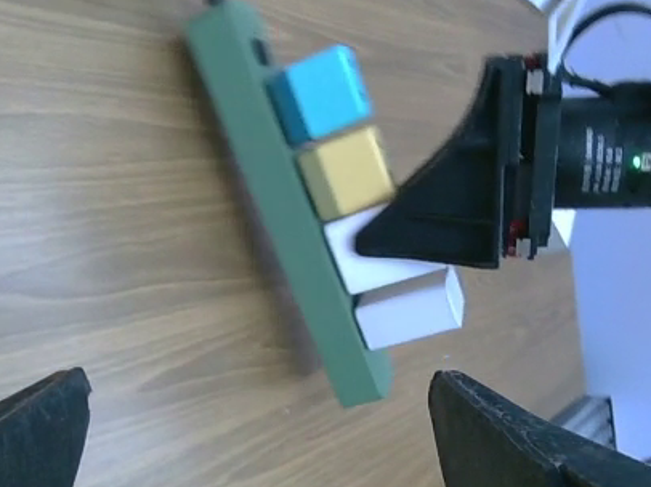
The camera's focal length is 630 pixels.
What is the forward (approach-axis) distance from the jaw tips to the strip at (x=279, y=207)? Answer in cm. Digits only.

18.5

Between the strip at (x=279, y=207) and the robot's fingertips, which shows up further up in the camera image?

the strip at (x=279, y=207)

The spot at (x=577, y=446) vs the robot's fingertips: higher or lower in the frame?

lower

